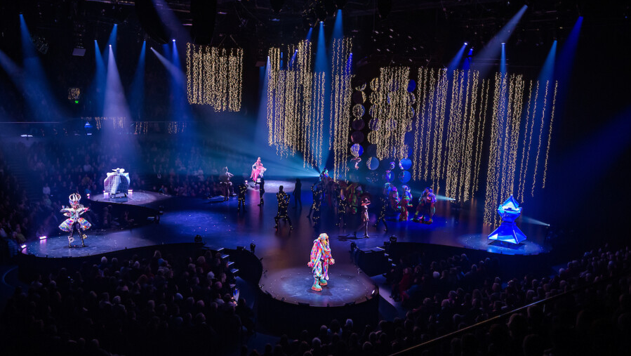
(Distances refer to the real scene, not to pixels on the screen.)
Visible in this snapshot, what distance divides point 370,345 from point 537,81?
13.8 m

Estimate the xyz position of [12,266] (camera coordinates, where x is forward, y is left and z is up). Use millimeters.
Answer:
(12090, 7789, -2277)

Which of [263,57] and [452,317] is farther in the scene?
[263,57]

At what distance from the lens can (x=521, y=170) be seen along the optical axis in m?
17.5

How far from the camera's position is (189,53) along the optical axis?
24.3 metres

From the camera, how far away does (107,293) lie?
316 inches

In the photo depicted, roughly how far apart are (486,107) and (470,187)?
3.43m

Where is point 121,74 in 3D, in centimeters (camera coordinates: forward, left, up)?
(2442, 1006, 539)

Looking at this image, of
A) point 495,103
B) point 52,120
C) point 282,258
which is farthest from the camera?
point 52,120

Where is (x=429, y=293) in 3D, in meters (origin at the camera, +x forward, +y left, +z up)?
(10.03, -2.43, -2.46)

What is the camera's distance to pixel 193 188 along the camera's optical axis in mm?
19473

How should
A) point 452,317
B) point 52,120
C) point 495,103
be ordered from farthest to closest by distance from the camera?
point 52,120, point 495,103, point 452,317

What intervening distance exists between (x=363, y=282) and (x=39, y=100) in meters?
19.7

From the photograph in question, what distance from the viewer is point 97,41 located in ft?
76.0

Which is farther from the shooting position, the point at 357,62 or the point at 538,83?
the point at 357,62

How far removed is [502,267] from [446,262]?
2.45 meters

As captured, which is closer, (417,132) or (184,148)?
(417,132)

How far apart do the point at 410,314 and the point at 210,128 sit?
2164 cm

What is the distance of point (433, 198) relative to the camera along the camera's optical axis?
52.2ft

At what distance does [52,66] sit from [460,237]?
20.4 metres

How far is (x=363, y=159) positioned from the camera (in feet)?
68.6

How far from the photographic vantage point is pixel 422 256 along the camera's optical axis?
1181cm

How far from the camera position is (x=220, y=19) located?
55.2 feet
